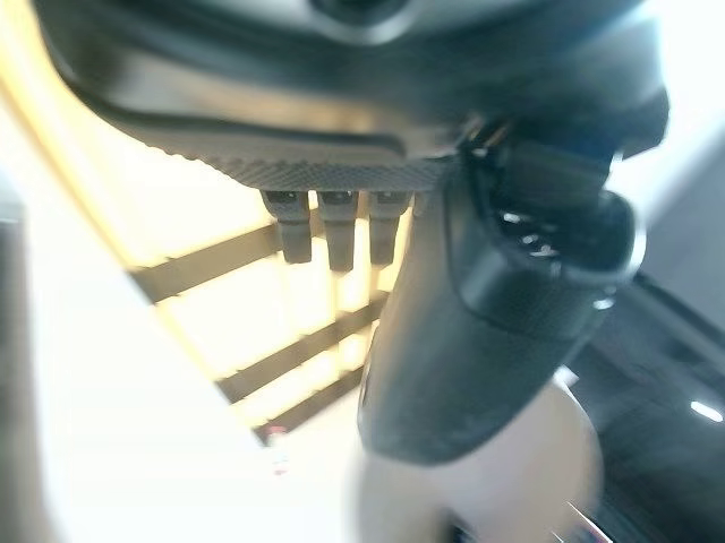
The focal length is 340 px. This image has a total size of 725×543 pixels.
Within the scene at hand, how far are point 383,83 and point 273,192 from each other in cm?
6.6

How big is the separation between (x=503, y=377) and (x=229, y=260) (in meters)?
0.882

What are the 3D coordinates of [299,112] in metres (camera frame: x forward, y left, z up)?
(0.050, 0.011, 0.026)

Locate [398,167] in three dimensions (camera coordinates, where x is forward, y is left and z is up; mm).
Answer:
(71, -4, 25)

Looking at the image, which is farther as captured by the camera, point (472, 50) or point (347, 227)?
point (347, 227)

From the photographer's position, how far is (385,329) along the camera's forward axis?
81mm

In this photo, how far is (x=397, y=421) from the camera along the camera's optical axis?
87 mm

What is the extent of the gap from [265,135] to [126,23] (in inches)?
0.79

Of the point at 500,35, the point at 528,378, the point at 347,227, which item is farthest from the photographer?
the point at 347,227

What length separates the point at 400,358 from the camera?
75 millimetres

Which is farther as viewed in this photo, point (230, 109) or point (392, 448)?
point (392, 448)

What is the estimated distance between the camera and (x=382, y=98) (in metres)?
0.048

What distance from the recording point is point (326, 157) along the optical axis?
0.061 metres

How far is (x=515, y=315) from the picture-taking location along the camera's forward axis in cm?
5.5

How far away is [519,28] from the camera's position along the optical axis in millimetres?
41

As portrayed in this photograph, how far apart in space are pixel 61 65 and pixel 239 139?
2.4 cm

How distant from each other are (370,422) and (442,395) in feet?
0.101

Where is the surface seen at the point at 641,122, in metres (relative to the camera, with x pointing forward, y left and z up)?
(0.049, -0.038, 0.024)

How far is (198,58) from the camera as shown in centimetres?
4.4

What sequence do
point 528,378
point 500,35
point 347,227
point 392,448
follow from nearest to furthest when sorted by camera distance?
1. point 500,35
2. point 528,378
3. point 392,448
4. point 347,227

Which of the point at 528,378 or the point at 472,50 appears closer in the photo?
the point at 472,50

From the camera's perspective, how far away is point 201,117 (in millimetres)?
52

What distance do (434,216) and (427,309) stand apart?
1.7cm
